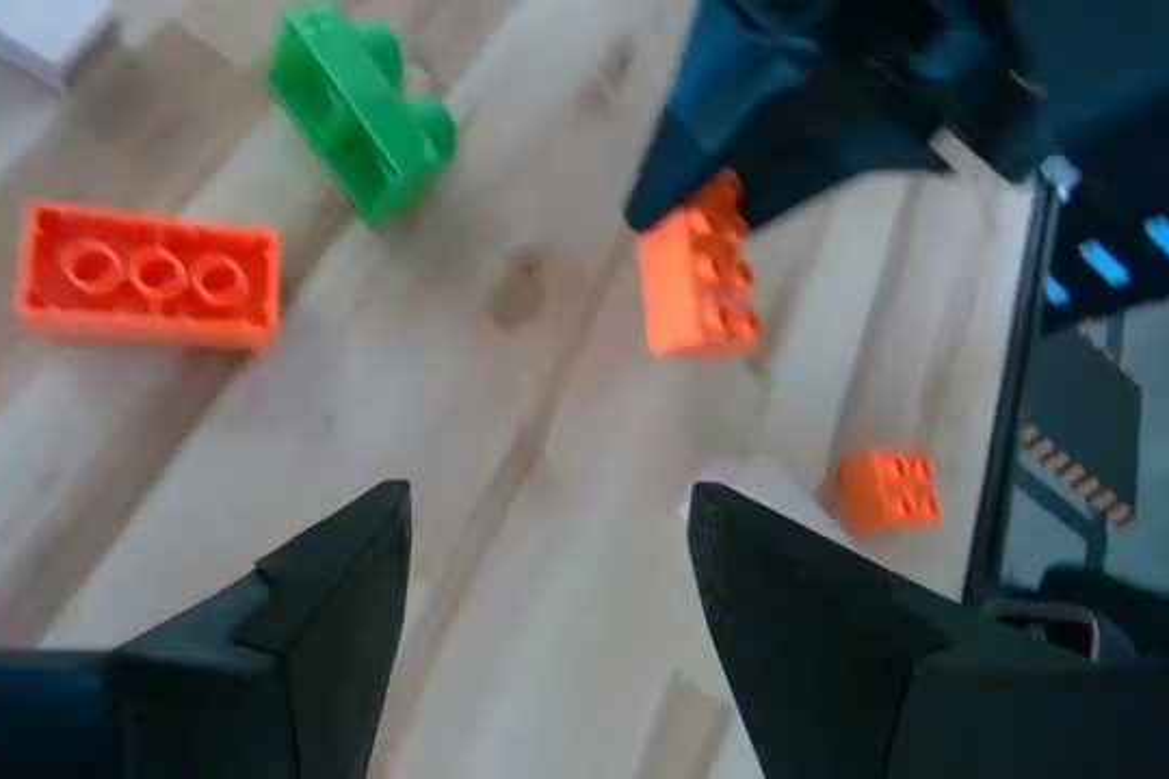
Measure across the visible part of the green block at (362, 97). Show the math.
Actual span ≈ 4.0 cm
Opposite edges: (307, 137), (401, 71)
Span in pixels = sqrt((401 - 307)^2 + (137 - 71)^2) = 115 px
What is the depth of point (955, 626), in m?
0.064
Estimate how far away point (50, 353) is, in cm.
19.6
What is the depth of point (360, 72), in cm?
22.4
